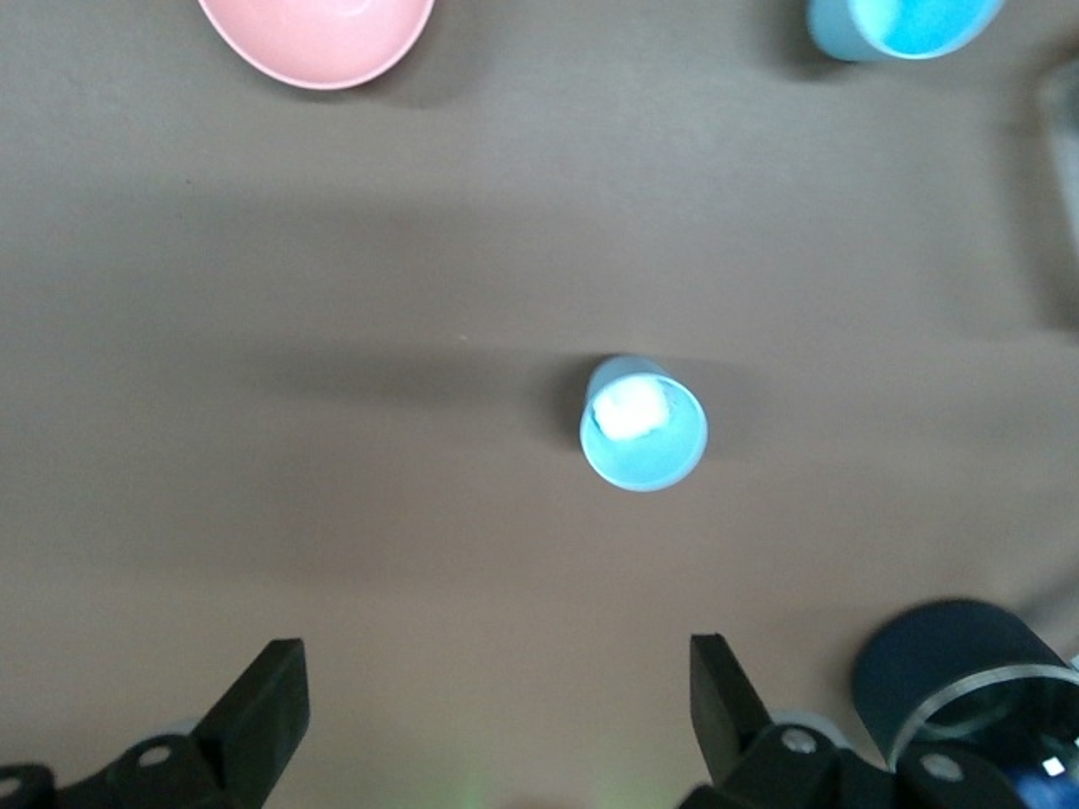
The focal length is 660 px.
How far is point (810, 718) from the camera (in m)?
0.594
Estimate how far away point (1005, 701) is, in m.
0.537
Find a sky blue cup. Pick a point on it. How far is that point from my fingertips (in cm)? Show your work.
Where the fingertips would meet: at (500, 644), depth: about 16.4 cm
Sky blue cup: at (852, 29), depth: about 34.7 cm
Forward = object depth - fingertip depth = 34.7 - 16.4 = 18.3 cm
Right of the fingertips: about 17.7 cm
Down from the fingertips: about -26.3 cm
Distance = sqrt(forward^2 + right^2 + down^2) = sqrt(18.3^2 + 17.7^2 + (-26.3)^2) = 36.6 cm
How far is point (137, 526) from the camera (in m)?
0.521
